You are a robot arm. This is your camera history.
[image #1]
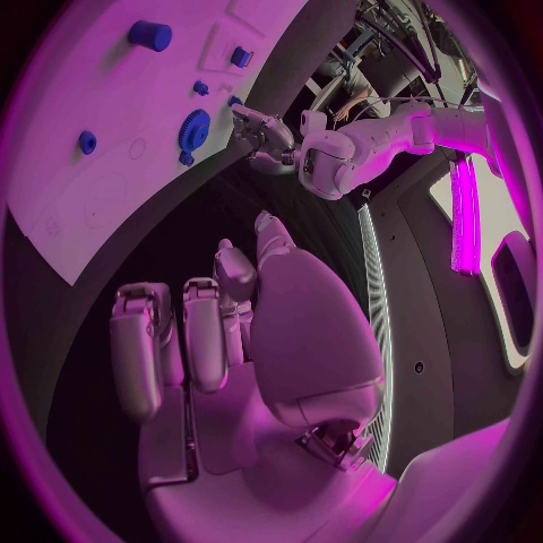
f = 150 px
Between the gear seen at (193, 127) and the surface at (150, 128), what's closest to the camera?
the surface at (150, 128)

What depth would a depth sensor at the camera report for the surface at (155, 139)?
13.5 cm

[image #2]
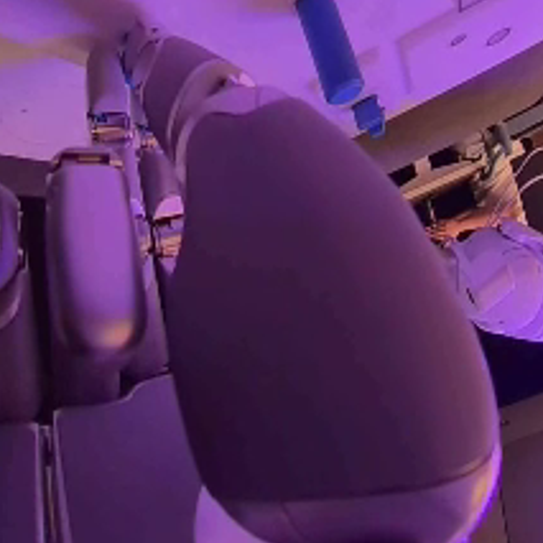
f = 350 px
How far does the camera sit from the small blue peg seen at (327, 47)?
11.6 cm

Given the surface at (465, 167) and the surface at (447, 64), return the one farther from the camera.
the surface at (465, 167)

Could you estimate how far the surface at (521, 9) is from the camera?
18.9 cm

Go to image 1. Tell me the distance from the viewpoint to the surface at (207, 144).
25.8 cm

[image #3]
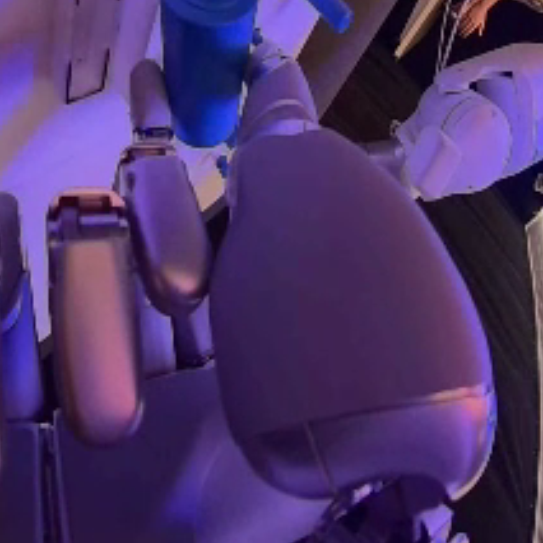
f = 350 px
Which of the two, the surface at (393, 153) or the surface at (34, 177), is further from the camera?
the surface at (393, 153)

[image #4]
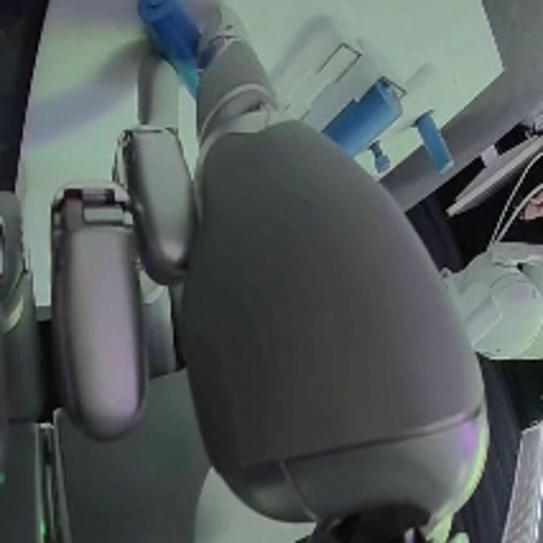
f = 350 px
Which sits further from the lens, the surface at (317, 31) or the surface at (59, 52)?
the surface at (317, 31)

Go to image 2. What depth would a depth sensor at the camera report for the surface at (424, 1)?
15.9 cm

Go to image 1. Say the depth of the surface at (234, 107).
21.5 cm

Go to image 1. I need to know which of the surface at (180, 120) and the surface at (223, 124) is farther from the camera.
the surface at (223, 124)

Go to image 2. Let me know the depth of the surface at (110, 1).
9.9 cm

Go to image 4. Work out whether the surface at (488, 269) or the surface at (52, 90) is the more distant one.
the surface at (488, 269)

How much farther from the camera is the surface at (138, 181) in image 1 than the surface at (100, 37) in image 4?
5.8 cm

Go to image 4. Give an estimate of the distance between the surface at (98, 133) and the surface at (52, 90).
3.2 cm

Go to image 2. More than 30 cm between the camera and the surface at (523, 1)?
nope

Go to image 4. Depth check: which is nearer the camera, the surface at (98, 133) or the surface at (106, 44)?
the surface at (106, 44)

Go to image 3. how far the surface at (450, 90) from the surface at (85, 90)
34.0 cm

